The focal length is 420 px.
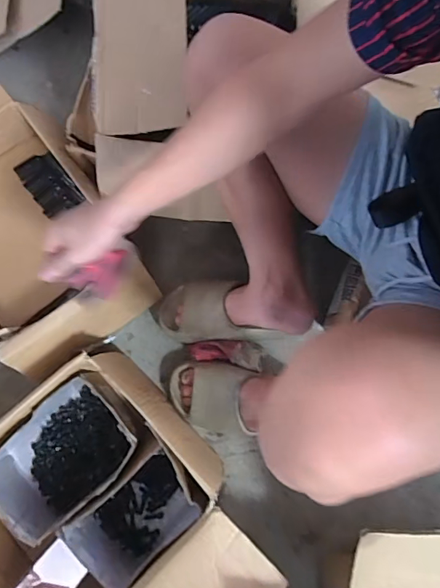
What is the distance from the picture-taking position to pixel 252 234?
0.602m

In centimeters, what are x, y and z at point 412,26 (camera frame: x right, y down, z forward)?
(13.1, -18.3, 27.5)

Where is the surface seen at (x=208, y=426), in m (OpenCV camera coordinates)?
(-0.019, 0.217, 0.728)

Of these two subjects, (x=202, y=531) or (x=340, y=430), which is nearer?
(x=340, y=430)

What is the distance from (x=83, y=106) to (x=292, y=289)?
477 millimetres

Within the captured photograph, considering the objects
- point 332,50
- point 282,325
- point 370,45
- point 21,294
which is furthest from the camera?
point 21,294

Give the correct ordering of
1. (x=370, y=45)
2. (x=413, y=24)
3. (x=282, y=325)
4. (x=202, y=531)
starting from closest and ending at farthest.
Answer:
(x=413, y=24)
(x=370, y=45)
(x=202, y=531)
(x=282, y=325)

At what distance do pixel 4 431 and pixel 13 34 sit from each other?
2.486ft

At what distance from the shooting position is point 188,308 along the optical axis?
744 millimetres

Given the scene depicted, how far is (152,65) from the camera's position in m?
0.586

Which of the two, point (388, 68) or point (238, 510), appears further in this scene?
point (238, 510)

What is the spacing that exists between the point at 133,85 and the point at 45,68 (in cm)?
41.8

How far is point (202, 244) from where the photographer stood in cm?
81.5

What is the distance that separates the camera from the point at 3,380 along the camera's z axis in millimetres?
767

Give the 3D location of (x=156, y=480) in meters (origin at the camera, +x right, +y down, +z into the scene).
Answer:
(-0.109, 0.312, 0.747)

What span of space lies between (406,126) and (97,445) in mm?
674

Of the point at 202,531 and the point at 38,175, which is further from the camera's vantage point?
the point at 38,175

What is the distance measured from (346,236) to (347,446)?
359mm

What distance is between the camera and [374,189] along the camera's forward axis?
54.1 cm

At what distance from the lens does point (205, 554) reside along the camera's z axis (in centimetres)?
60.9

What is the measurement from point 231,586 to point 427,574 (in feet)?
0.840

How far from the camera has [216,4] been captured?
0.650 meters

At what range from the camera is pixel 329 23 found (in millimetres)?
351
